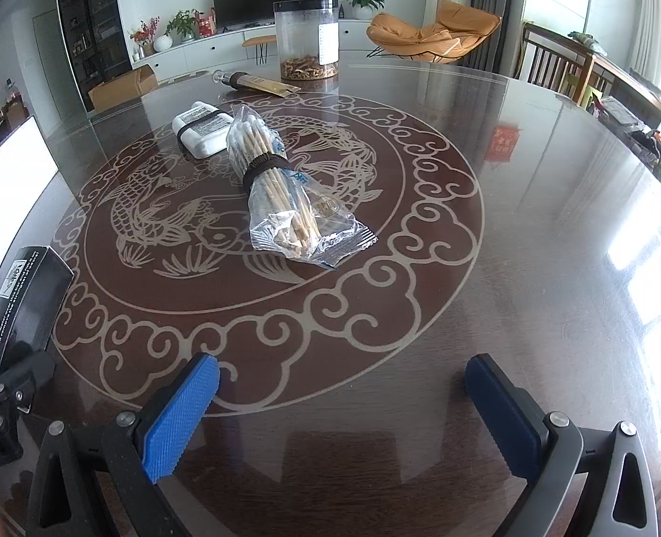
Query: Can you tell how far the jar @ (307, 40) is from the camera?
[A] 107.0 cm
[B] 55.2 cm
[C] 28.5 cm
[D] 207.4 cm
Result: C
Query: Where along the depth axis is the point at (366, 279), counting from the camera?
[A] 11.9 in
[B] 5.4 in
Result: B
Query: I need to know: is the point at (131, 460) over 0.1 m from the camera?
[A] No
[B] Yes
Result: A
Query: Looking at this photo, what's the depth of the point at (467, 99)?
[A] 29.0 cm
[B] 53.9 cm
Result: A
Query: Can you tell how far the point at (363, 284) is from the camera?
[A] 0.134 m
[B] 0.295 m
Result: A
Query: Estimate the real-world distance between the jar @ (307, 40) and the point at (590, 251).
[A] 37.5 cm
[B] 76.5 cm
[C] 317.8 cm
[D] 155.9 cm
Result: A
